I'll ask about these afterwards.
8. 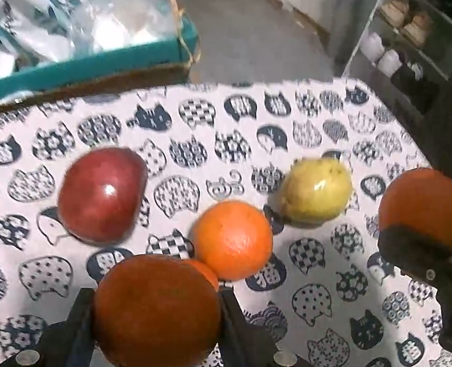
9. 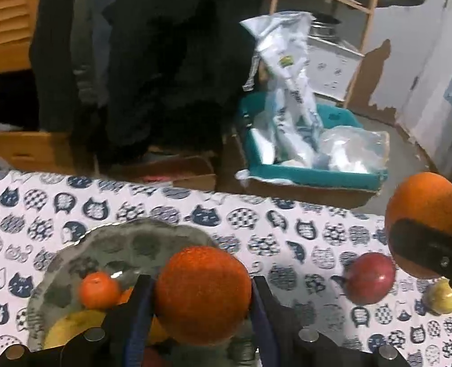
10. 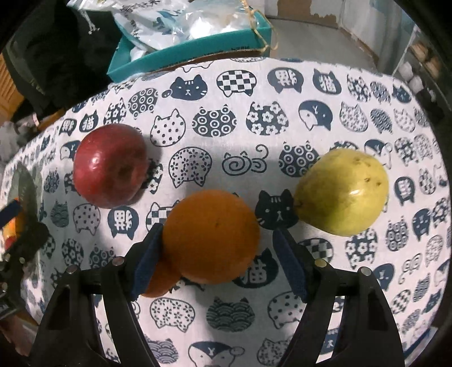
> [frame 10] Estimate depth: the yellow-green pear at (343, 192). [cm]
I'd estimate 7.9 centimetres.
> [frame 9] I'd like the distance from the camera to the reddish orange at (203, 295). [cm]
I'd estimate 9.6 centimetres.
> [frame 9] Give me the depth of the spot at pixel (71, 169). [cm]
The camera is 74.6 centimetres from the spot at pixel (71, 169).
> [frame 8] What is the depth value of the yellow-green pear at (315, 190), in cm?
The yellow-green pear at (315, 190) sits about 26.9 centimetres away.
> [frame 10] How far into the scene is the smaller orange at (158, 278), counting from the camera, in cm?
Maybe 9.8 centimetres.
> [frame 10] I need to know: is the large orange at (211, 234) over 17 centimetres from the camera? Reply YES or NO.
NO.
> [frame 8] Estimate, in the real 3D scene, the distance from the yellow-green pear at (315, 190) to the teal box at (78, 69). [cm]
I get 34.4 centimetres.
